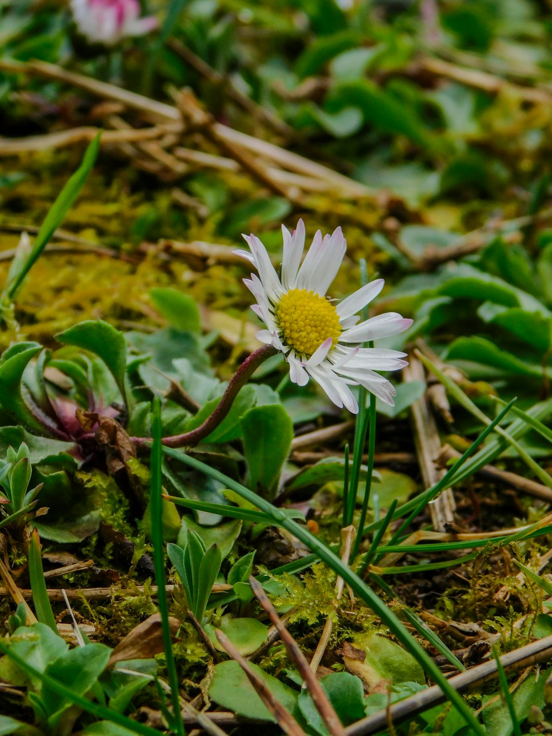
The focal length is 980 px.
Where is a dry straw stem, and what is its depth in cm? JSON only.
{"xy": [429, 448], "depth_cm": 11.9}
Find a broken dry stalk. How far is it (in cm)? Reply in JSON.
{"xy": [339, 592], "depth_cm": 9.8}
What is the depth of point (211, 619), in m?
0.09
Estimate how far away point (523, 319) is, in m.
0.12
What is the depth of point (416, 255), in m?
0.15
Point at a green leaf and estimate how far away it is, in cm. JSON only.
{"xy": [488, 290], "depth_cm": 12.6}
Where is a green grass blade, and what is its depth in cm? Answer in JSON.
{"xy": [359, 426], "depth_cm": 10.0}
